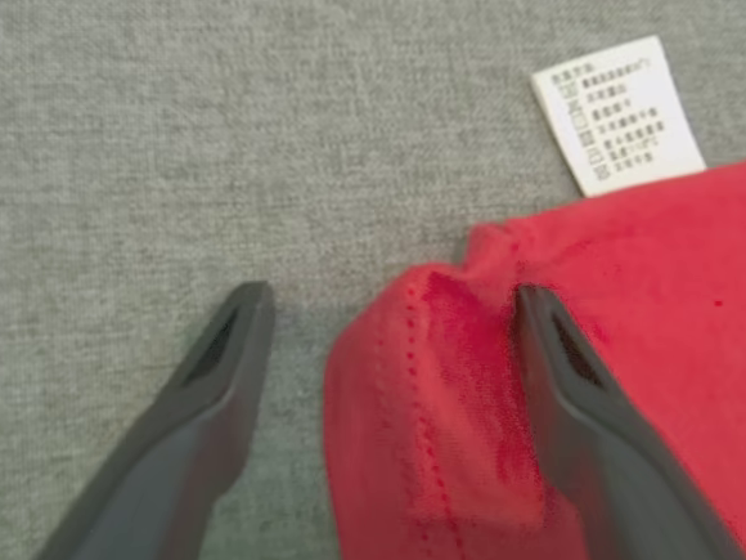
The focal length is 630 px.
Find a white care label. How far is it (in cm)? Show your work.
Position in the image: (611, 106)
Edge pixels: (593, 53), (640, 183)
Apparent size = sqrt((640 - 593)**2 + (183 - 53)**2) = 138 px
Physical size ~ 2.5 cm
Depth = focal length * physical size / apparent size = 630 * 2.5 / 138 = 11.4 cm
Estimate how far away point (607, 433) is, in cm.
7.6
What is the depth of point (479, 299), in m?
0.10
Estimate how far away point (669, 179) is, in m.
0.11
